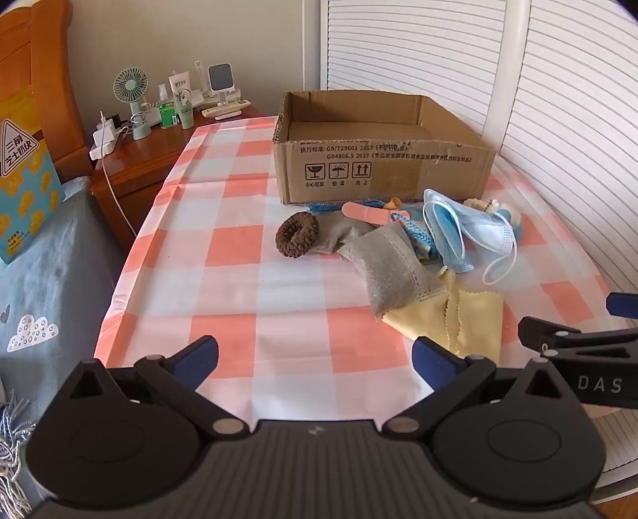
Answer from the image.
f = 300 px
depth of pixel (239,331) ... 0.22 m
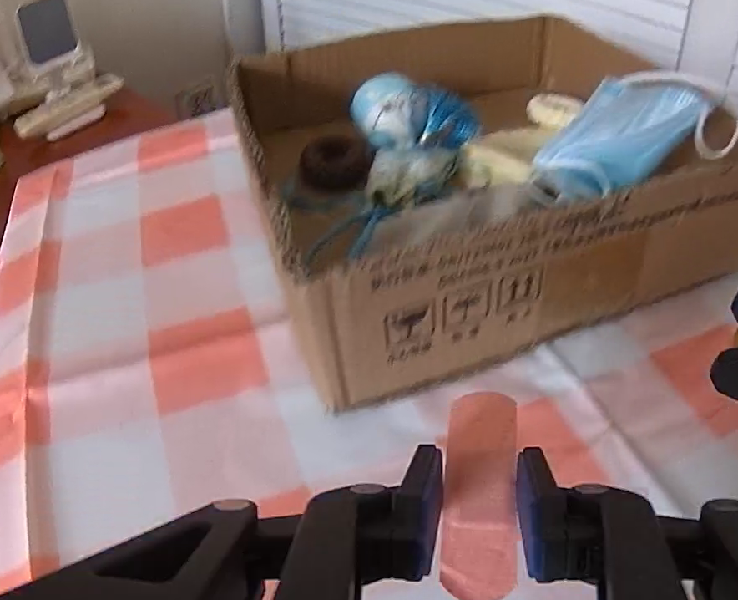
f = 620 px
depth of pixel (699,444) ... 0.23 m
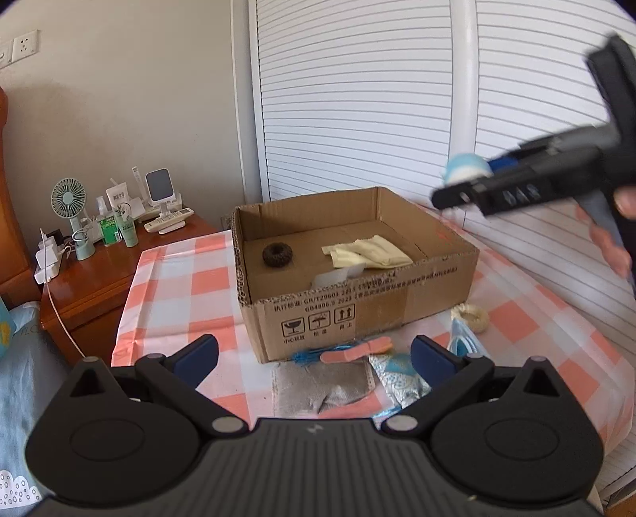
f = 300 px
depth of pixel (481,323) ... 0.29 m
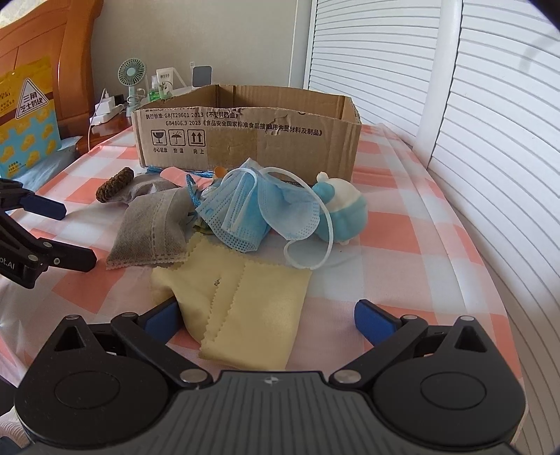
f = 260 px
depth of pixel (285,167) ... 0.26 m
